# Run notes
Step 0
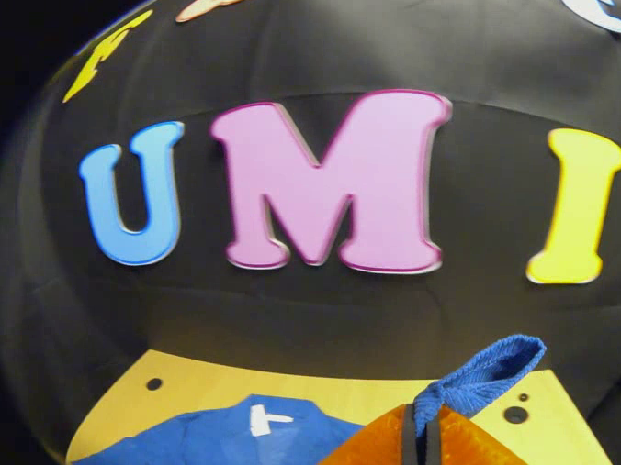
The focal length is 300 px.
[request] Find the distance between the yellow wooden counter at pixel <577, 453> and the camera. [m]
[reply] Approximately 0.203 metres.
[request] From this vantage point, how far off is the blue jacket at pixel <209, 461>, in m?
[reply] 0.374 metres from the camera.
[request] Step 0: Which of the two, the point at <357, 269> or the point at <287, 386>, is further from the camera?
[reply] I think the point at <287, 386>.
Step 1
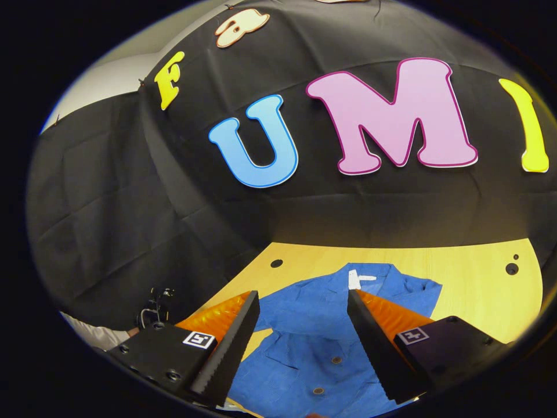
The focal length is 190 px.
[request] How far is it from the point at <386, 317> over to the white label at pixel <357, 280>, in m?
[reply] Around 0.473 metres.
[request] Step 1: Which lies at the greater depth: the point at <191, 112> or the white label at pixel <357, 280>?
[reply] The point at <191, 112> is more distant.
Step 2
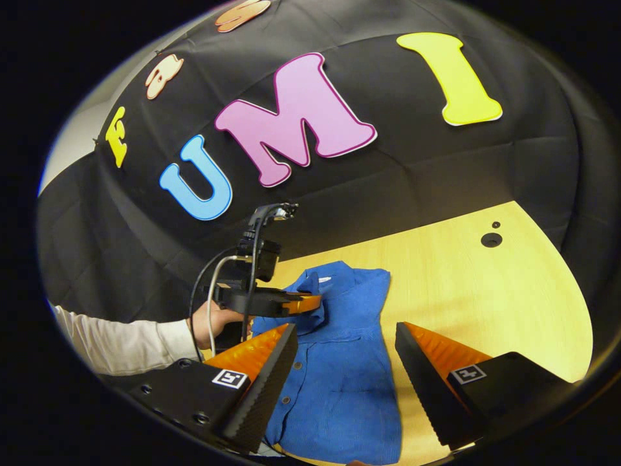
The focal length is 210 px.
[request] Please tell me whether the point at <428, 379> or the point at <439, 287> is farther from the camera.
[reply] The point at <439, 287> is the more distant one.
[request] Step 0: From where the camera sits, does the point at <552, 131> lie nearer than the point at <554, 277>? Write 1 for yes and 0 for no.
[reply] 1
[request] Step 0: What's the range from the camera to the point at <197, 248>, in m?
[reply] About 0.552 metres from the camera.
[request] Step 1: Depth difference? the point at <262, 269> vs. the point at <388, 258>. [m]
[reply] by 0.220 metres
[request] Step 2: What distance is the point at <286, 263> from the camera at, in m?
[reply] I'd estimate 0.840 metres.
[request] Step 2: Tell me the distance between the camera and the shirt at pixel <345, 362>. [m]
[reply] It's roughly 0.332 metres from the lens.
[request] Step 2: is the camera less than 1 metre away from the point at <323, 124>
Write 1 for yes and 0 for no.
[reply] 1
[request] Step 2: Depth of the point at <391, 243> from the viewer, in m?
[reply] It's 0.588 metres away.
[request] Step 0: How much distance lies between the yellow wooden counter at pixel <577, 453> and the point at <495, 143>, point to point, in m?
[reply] Straight line: 0.631 metres.
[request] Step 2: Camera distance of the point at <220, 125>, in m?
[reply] 0.483 metres, roughly.
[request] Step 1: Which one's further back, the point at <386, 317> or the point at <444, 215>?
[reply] I'd go with the point at <444, 215>.
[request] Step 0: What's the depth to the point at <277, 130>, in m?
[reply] It's roughly 0.430 metres from the lens.
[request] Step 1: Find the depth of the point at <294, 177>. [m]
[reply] It's roughly 0.585 metres from the lens.
